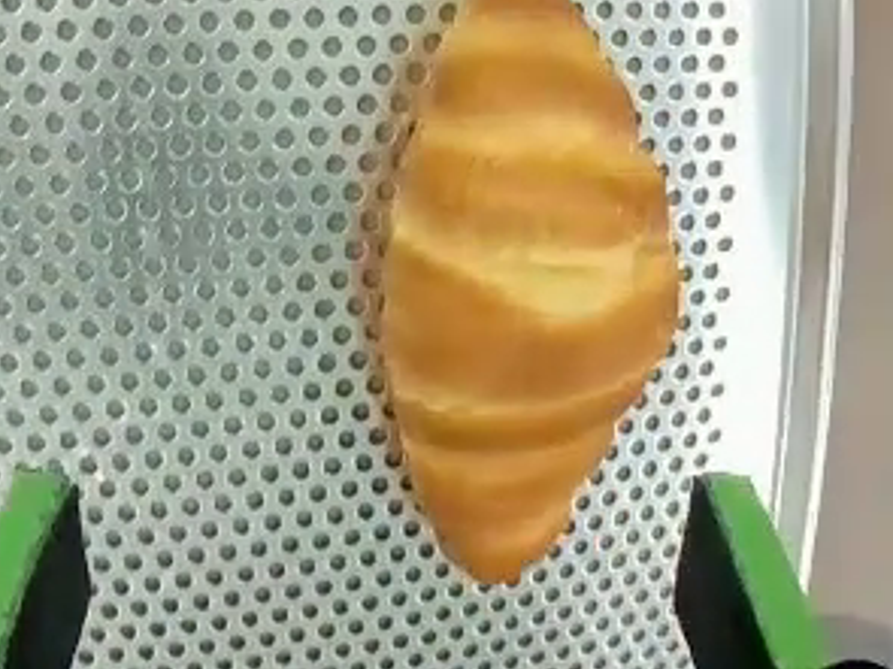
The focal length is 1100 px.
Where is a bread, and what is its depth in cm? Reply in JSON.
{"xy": [534, 261], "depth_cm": 22.2}
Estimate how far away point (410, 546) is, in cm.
27.9
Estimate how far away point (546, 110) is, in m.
0.23
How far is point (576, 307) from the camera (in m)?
0.22
